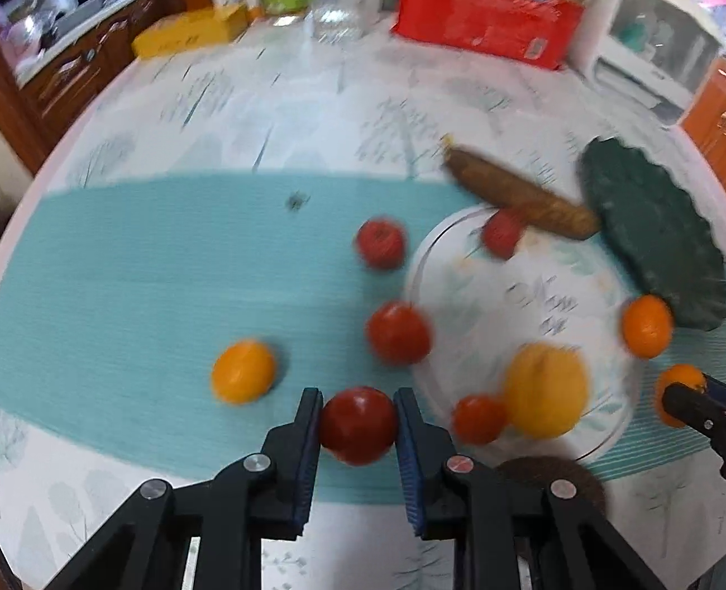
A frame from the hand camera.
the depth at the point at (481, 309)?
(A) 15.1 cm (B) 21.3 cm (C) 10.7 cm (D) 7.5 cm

(B)

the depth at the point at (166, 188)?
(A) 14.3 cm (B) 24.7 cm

(B)

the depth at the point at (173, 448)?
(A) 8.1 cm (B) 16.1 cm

(B)

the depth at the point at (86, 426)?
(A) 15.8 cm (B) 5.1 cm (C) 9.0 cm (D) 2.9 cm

(A)

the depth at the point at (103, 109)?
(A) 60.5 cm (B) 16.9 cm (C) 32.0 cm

(C)

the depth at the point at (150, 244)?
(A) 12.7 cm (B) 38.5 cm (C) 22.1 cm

(C)

